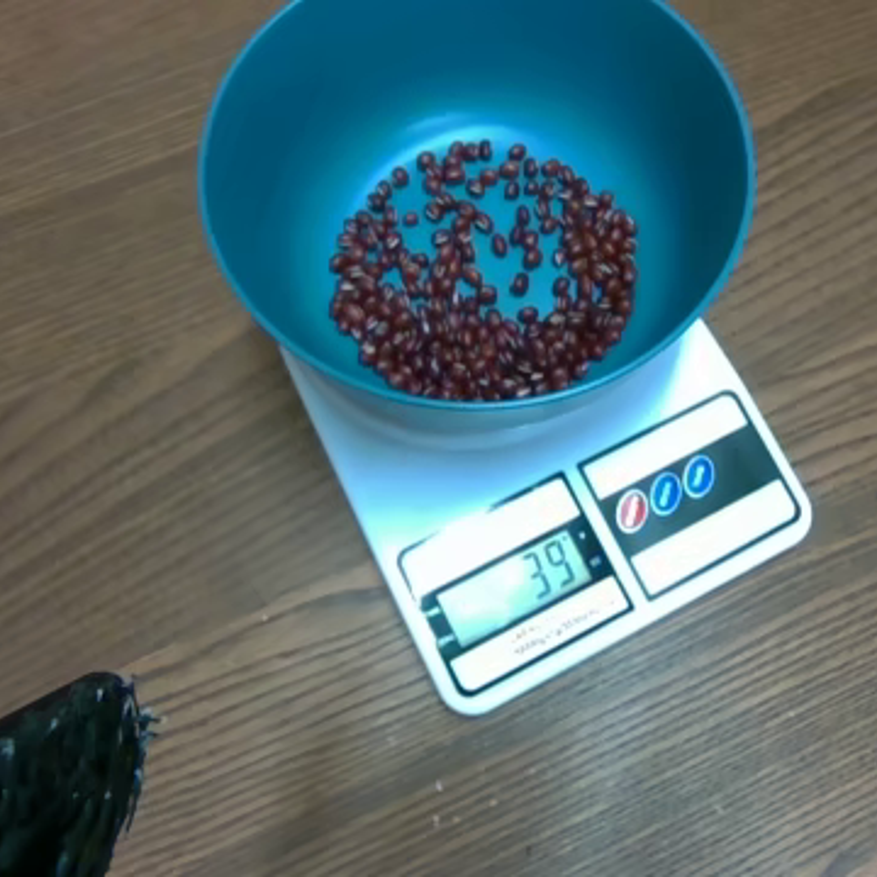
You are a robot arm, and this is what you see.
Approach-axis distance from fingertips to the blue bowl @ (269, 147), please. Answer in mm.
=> 210mm
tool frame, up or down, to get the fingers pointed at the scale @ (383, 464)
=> down
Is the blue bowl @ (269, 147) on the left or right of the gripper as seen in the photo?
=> left
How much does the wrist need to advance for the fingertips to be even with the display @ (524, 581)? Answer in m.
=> 0.161m
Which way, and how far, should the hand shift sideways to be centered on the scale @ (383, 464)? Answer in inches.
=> left: 2.0in
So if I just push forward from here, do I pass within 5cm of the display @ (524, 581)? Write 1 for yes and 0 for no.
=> 0
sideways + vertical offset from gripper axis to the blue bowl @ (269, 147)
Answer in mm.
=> left: 86mm, up: 44mm
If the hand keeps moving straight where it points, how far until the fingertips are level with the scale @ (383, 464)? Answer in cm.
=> 18.6cm
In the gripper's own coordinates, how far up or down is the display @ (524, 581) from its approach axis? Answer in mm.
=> down: 97mm
